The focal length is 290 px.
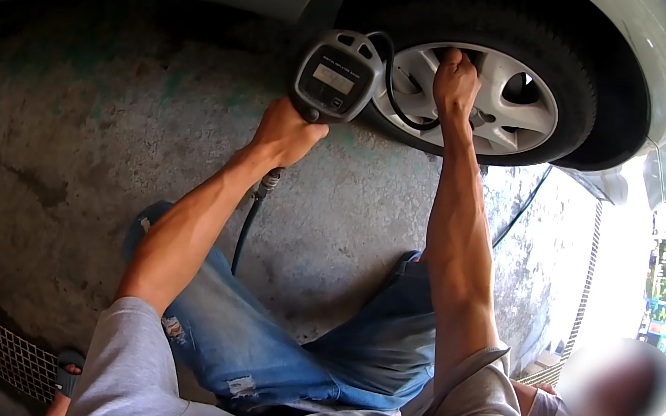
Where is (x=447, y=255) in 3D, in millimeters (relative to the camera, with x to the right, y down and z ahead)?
(141, 56, 325)

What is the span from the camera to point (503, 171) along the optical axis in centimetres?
97.0

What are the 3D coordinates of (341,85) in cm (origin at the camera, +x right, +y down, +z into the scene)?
(1.4, -14.7, 32.0)

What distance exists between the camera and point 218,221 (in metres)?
0.33

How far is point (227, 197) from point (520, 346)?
1.55 metres

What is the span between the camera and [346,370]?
41.7 centimetres

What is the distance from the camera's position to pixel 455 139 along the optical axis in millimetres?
354

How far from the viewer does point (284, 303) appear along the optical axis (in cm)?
69.8

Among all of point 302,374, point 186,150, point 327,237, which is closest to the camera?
point 302,374

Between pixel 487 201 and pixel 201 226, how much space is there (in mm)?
974

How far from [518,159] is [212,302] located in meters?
0.75

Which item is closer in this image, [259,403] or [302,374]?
[259,403]

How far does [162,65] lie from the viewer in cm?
55.4

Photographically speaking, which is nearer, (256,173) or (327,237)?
(256,173)

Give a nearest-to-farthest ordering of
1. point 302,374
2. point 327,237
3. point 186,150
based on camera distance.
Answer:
point 302,374 < point 186,150 < point 327,237

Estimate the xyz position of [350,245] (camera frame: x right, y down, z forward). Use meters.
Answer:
(0.048, 0.099, 0.756)

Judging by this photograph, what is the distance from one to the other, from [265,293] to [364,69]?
0.57 meters

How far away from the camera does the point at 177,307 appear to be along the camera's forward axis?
1.093 ft

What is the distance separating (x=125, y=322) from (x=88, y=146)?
0.57 m

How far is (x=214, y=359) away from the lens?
338mm

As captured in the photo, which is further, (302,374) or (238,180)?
(302,374)

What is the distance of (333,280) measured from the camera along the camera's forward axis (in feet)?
2.44

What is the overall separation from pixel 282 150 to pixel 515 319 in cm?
133.3
